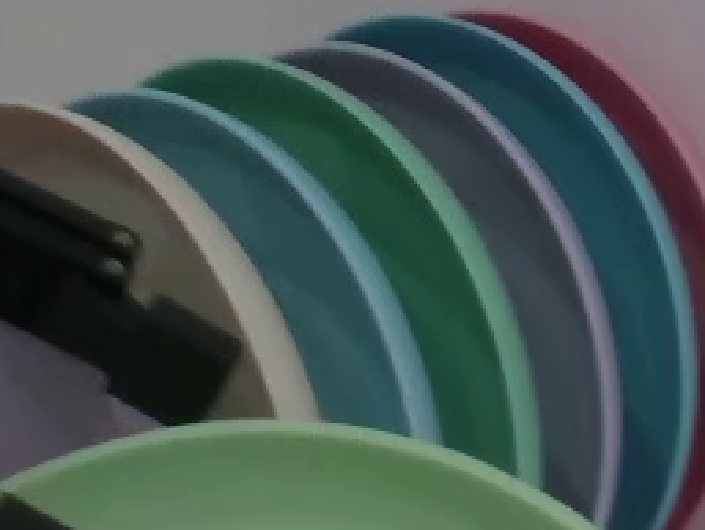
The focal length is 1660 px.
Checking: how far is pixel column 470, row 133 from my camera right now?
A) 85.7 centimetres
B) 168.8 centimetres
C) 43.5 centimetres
C
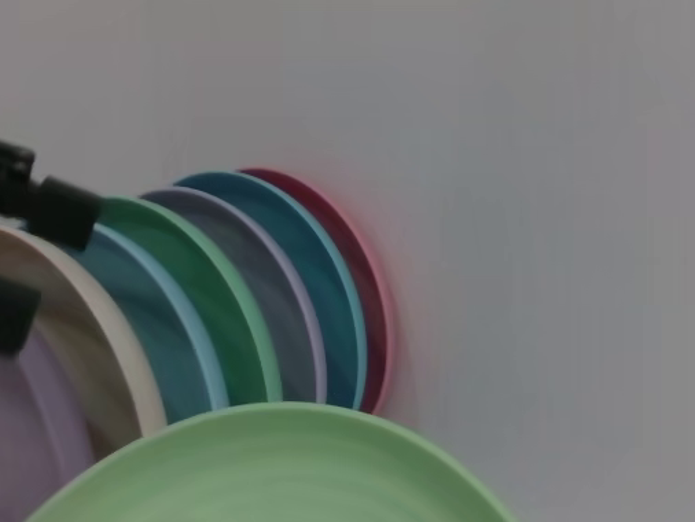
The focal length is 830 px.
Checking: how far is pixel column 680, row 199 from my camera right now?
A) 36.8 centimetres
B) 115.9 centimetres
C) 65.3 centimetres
A
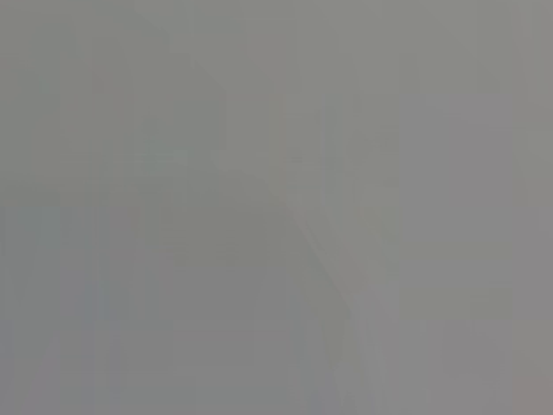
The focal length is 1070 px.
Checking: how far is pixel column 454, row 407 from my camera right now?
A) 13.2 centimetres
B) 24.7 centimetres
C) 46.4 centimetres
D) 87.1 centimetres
C
